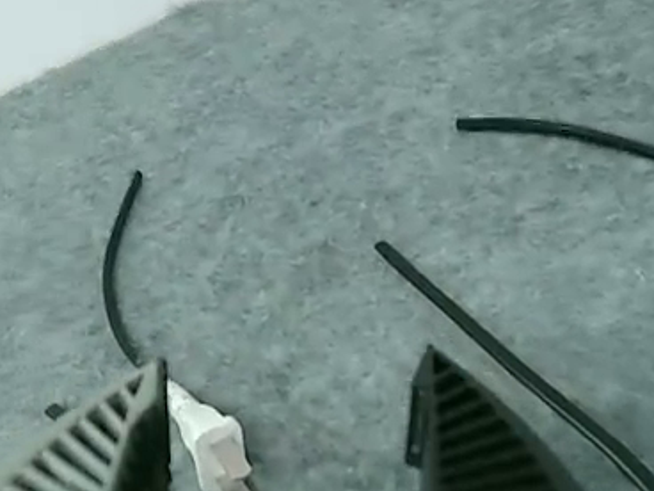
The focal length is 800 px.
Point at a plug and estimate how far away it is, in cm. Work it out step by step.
Pixel: (210, 434)
Edges: (190, 453), (241, 432)
Apparent size = sqrt((241 - 190)^2 + (453 - 432)^2) = 55 px
True size: about 1.5 cm
Distance from the camera = focal length * true size / apparent size = 800 * 1.5 / 55 = 21.8 cm
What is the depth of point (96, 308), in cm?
30.0
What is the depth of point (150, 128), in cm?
37.2
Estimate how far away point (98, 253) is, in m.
0.322
